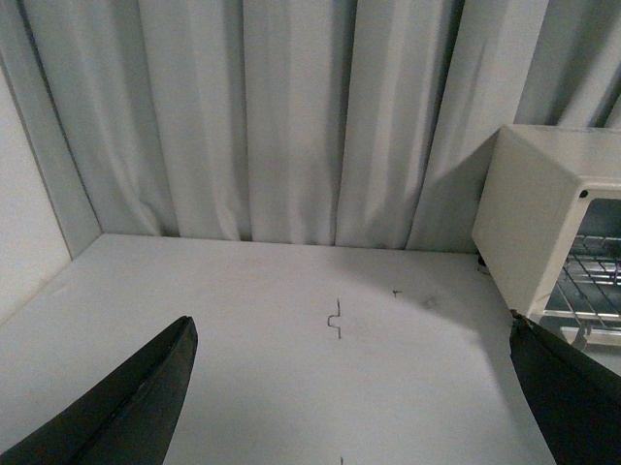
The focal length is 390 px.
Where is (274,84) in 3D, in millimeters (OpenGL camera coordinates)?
(-44, 188, -472)

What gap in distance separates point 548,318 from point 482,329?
2.98 inches

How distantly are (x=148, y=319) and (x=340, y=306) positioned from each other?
240mm

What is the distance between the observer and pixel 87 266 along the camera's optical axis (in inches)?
22.09

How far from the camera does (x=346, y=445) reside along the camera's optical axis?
34.5 cm

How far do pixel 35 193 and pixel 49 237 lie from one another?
65 mm

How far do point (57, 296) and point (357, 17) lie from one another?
1.667 ft

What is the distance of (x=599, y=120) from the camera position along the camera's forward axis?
488mm

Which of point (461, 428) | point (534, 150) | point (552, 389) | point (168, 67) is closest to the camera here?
point (552, 389)

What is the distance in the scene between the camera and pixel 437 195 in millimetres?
540

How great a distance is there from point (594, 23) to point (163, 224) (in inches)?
24.66

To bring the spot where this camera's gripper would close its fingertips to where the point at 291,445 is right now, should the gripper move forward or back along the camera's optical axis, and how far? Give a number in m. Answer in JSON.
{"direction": "forward", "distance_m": 0.242}

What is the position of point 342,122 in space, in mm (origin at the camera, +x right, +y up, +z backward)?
(41, 150, -502)

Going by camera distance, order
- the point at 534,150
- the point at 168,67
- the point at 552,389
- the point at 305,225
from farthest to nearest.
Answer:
the point at 305,225
the point at 168,67
the point at 534,150
the point at 552,389

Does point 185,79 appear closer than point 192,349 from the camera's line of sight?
No

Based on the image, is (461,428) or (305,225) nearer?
(461,428)

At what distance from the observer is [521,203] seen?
1.412 feet

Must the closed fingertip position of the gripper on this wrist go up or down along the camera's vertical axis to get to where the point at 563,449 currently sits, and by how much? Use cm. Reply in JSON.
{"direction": "down", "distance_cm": 2.3}

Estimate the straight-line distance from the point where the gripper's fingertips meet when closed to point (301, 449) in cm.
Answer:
29.2

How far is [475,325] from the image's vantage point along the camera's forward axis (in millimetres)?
479

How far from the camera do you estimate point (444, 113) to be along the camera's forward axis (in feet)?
1.565

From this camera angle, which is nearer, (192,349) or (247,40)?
(192,349)

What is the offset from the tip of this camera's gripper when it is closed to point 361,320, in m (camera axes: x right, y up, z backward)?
(0.055, -0.081, -0.382)

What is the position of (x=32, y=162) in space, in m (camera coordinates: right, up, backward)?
(-0.355, 0.097, -0.490)

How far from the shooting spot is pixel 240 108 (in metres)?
0.502

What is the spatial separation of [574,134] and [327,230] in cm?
33.9

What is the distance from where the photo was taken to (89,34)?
18.00 inches
